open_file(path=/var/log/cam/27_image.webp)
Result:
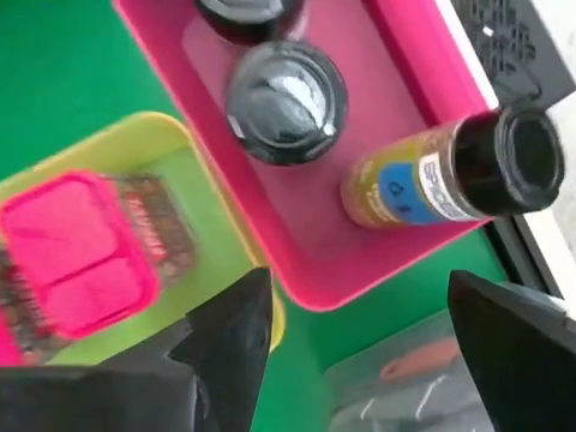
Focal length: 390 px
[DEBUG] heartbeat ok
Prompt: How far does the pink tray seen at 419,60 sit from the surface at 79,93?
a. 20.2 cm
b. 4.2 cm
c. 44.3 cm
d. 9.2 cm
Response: a.

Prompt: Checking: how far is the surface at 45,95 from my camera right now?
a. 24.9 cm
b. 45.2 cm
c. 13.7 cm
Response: a.

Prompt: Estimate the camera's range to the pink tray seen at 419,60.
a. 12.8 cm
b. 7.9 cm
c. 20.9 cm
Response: c.

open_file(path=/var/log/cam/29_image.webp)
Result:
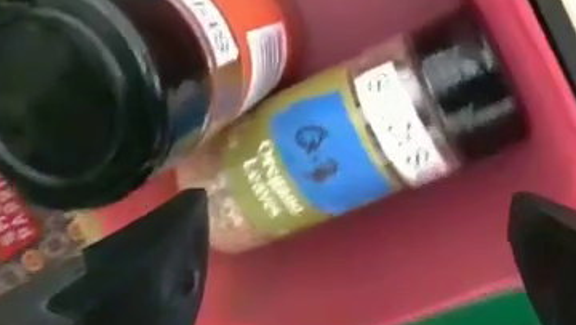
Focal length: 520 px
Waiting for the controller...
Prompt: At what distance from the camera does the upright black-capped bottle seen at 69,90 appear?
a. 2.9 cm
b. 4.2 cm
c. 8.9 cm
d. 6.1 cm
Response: c.

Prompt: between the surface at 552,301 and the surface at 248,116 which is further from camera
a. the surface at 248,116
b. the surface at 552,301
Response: a.

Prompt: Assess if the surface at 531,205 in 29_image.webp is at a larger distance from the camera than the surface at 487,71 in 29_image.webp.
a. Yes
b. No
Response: b.

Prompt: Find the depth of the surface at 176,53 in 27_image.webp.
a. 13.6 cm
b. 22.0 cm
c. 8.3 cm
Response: b.

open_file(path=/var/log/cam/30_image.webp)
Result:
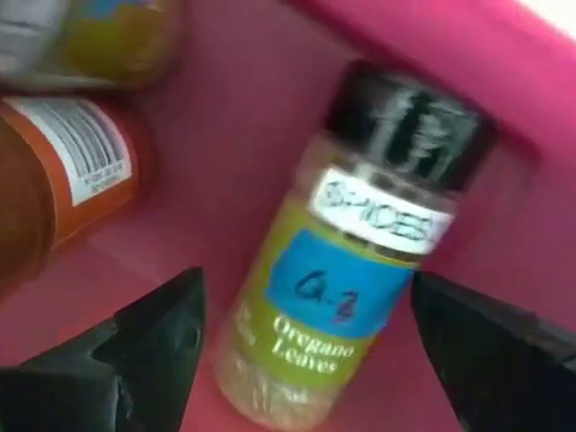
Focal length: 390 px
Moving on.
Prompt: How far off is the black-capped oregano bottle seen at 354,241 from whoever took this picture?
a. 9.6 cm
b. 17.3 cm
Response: a.

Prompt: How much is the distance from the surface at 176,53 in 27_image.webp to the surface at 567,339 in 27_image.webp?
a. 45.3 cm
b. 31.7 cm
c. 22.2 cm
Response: c.

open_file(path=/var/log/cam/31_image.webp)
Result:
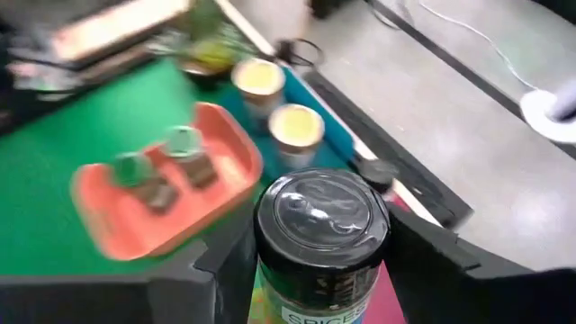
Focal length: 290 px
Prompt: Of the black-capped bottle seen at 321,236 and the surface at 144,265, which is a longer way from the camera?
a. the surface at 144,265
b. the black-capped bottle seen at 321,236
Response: a.

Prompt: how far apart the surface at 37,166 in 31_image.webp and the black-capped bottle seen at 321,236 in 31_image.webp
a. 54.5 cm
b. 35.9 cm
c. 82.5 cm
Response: a.

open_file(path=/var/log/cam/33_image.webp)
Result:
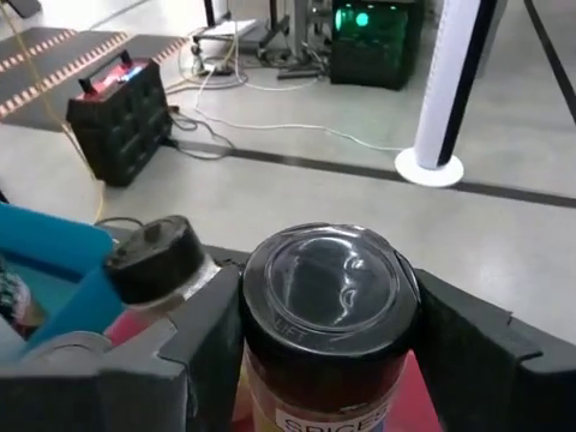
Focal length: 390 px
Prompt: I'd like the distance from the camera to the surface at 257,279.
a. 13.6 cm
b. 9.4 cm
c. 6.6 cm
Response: b.

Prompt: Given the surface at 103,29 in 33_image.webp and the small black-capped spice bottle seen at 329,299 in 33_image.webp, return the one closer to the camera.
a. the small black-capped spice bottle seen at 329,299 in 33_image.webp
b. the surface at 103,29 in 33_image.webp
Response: a.

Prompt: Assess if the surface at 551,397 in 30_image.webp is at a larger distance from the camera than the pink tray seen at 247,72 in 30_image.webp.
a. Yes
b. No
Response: b.

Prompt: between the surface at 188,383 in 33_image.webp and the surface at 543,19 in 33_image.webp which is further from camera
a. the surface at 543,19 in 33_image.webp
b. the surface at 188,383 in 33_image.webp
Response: a.

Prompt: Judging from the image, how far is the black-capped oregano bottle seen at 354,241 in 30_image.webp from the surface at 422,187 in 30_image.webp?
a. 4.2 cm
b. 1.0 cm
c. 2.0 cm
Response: c.

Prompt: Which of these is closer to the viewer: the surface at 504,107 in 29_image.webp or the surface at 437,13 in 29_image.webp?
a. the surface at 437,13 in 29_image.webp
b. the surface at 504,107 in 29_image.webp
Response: b.

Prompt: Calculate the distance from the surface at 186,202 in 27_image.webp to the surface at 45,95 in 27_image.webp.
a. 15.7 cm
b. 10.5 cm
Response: b.

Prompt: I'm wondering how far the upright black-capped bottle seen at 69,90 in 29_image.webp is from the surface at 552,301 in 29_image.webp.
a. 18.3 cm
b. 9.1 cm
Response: b.

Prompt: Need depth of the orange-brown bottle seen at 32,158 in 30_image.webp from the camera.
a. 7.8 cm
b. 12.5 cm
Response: a.

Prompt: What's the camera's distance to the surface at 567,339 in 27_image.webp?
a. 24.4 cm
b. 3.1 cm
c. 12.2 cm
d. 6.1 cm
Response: d.

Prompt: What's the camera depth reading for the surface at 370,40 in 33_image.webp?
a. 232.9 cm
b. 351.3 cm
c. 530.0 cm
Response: a.

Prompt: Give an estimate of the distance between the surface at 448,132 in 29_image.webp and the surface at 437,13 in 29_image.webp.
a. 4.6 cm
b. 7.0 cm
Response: a.

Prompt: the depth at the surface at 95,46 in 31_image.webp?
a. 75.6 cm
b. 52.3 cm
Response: b.

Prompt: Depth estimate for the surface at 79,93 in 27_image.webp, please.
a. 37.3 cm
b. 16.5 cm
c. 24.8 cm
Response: c.

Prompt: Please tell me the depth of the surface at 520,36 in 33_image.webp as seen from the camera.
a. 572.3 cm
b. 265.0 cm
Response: b.

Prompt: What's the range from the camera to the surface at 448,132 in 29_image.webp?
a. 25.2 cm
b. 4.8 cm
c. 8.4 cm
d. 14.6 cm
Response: d.

